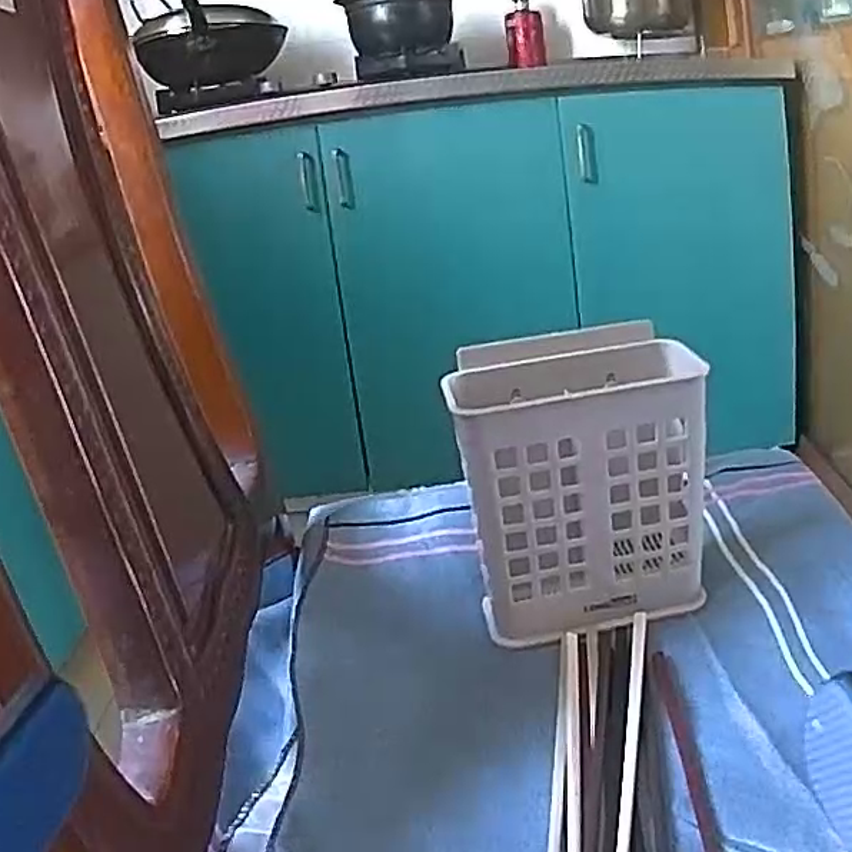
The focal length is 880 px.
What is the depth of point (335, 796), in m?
0.395
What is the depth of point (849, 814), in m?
0.096
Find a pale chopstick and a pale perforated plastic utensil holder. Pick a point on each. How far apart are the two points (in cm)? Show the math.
Pale chopstick: at (635, 689), depth ≈ 44.3 cm
Pale perforated plastic utensil holder: at (579, 432), depth ≈ 47.0 cm
Difference across the image ≈ 13.9 cm
Depth difference = 47.0 − 44.3 = 2.7 cm
Total distance = √(difference across the image² + depth difference²) = √(13.9² + 2.7²) = 14.2 cm
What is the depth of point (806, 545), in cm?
53.5
